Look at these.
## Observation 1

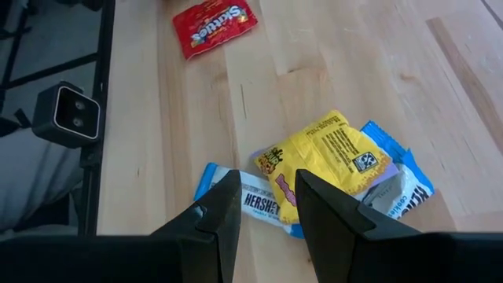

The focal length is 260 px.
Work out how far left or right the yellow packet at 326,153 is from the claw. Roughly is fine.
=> 0.04 meters to the right
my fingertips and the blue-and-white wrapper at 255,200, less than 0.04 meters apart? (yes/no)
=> no
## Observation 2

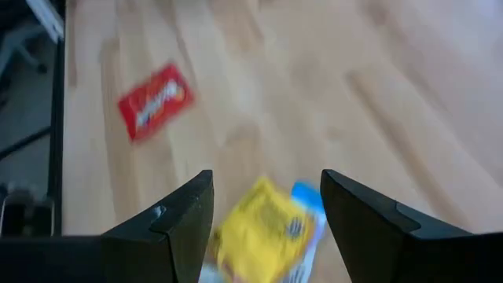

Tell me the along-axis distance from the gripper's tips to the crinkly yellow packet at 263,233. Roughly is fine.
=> approx. 0.04 meters
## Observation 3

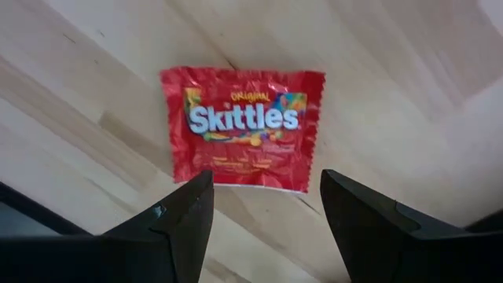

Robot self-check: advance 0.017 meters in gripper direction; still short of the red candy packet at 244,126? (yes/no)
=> yes
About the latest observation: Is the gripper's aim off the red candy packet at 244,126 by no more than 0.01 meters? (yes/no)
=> no
